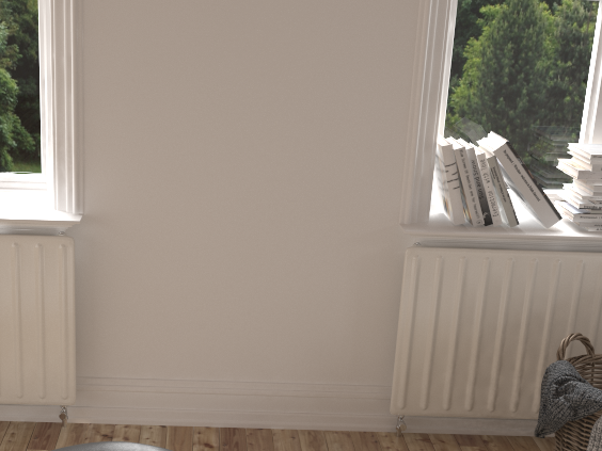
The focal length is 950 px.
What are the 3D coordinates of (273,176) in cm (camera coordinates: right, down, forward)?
(-8, -14, 275)

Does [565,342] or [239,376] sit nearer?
[565,342]

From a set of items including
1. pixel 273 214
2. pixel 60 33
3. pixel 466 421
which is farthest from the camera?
pixel 466 421

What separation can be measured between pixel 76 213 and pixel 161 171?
28cm

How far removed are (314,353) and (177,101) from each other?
0.87m

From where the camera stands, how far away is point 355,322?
9.47 feet

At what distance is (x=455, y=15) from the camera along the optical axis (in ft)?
9.41

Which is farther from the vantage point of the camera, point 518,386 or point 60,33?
point 518,386

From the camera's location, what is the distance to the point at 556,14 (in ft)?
9.56

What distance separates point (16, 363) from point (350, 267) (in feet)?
3.39

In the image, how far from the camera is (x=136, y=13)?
259 centimetres

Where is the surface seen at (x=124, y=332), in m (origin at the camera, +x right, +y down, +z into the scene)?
(-0.53, 0.32, 2.83)

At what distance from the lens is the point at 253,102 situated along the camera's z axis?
2.69 meters

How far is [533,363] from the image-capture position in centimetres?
289

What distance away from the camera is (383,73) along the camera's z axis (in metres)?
2.70

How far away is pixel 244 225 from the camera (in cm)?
278

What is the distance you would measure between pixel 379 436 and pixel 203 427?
0.54 m

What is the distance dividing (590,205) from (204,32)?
122 cm

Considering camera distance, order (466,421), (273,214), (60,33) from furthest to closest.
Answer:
1. (466,421)
2. (273,214)
3. (60,33)

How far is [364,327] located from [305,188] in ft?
1.55

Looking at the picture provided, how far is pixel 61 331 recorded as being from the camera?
8.94 ft

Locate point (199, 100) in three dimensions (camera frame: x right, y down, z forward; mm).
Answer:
(-288, -352, 2668)

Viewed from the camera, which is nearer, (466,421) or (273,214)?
(273,214)
